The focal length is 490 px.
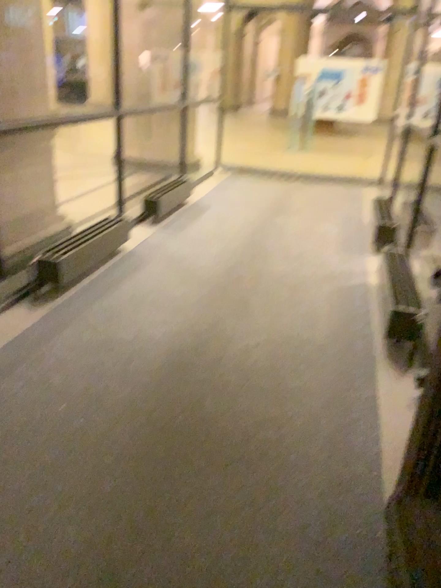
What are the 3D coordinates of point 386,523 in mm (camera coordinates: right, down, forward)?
(585, 831, 1714)

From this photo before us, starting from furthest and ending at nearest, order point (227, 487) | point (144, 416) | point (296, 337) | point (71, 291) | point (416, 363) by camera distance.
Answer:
point (71, 291), point (296, 337), point (416, 363), point (144, 416), point (227, 487)

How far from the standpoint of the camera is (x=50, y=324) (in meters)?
3.13

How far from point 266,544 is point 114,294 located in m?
2.26

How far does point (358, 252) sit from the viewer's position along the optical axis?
189 inches

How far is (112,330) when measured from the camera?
3.11 meters

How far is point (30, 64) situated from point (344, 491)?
12.0 ft

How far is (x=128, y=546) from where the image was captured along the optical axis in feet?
5.61

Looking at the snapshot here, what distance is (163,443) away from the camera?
220cm

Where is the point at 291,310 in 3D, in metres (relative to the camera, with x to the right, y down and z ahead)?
(0.53, 0.16, 3.55)

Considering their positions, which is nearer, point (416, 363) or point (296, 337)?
point (416, 363)

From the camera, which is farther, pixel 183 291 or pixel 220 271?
pixel 220 271

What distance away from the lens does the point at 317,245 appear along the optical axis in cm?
492

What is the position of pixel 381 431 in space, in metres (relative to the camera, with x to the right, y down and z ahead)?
(0.78, 0.70, 2.36)

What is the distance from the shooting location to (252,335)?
3.17m

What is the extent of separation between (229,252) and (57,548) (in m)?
3.23

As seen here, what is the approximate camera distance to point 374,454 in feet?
7.29

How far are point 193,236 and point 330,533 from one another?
352 centimetres

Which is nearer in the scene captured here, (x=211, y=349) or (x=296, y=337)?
(x=211, y=349)

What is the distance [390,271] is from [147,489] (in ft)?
8.03

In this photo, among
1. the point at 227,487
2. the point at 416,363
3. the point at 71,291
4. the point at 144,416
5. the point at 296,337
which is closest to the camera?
the point at 227,487

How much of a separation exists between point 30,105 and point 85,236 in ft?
3.54

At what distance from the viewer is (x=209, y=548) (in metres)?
1.72
